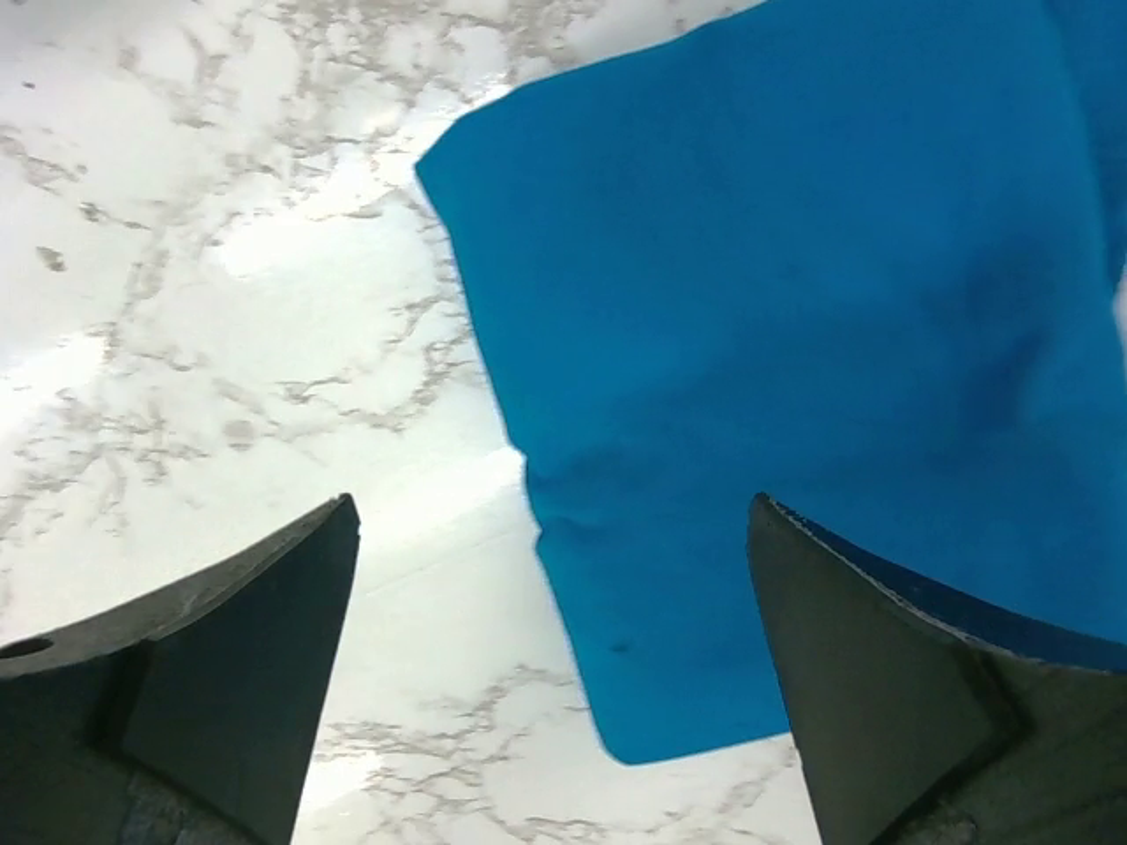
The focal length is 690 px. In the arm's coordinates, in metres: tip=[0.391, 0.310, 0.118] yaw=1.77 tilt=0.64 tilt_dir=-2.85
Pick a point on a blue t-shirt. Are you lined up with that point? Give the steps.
Blue t-shirt: at (793, 317)
Going straight down, the gripper lands at: (568, 436)
Offset right in the picture ~ 0.069 m
Offset up in the picture ~ 0.038 m
Picture right, in the arm's axes = (cos(yaw), sin(yaw)) = (cos(1.77), sin(1.77)) = (-0.198, 0.980)
Picture up, in the arm's axes = (-sin(yaw), cos(yaw)) = (-0.980, -0.198)
Move = offset right * picture right + offset up * picture up = 0.069 * (-0.198, 0.980) + 0.038 * (-0.980, -0.198) = (-0.051, 0.060) m
New position = tip + move = (0.391, 0.310) + (-0.051, 0.060) = (0.340, 0.370) m
Distance to move = sqrt((-0.051)**2 + 0.060**2) = 0.079 m
Lined up (within 0.02 m)? 0.079 >= 0.02, so no
